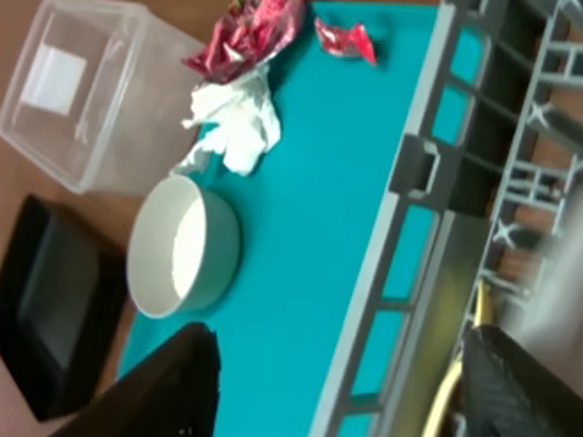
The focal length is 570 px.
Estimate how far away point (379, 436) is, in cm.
28.3
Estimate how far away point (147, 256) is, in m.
0.53
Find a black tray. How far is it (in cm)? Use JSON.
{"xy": [59, 295], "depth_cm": 70.4}
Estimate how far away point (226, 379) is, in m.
0.46
